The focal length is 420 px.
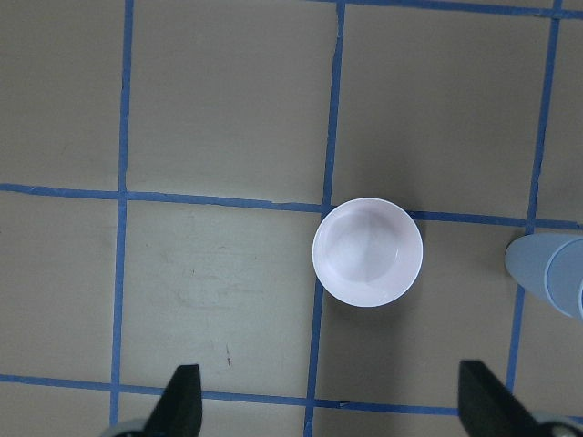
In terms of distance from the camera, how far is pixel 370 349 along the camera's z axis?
509 mm

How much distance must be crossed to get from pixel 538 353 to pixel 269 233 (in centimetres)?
35.6

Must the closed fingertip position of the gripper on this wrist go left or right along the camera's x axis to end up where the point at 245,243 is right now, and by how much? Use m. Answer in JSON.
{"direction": "left", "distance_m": 0.070}

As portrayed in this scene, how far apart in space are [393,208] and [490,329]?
7.80 inches

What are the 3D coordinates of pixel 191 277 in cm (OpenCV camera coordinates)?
(-12.1, 6.8, 50.2)

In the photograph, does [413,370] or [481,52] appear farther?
[413,370]

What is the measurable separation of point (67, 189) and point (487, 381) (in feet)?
1.63

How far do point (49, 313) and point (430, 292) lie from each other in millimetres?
457

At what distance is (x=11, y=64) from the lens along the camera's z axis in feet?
1.58

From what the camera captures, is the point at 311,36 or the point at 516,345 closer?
the point at 311,36

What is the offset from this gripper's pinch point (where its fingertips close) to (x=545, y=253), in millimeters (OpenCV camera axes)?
(230, -25, 247)

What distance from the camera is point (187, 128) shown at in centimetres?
48.7

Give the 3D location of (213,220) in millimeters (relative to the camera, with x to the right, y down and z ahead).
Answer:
(-94, 1, 496)

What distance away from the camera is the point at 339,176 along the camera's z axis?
1.609 feet

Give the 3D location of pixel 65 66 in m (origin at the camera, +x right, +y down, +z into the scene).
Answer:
(-0.261, -0.176, 0.481)

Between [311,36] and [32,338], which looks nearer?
[311,36]

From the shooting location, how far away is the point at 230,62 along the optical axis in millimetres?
480

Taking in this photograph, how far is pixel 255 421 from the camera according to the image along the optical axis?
1.700ft

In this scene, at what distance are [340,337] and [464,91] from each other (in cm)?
32.0

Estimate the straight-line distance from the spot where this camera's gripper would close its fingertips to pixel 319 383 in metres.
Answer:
0.38

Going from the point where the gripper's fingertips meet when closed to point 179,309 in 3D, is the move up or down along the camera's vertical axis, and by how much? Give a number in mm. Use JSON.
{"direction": "down", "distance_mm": 49}

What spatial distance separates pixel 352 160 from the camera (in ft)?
1.60

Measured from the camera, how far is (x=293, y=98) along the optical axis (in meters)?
0.48

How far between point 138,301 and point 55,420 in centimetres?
18.5

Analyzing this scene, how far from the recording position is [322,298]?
1.653 feet
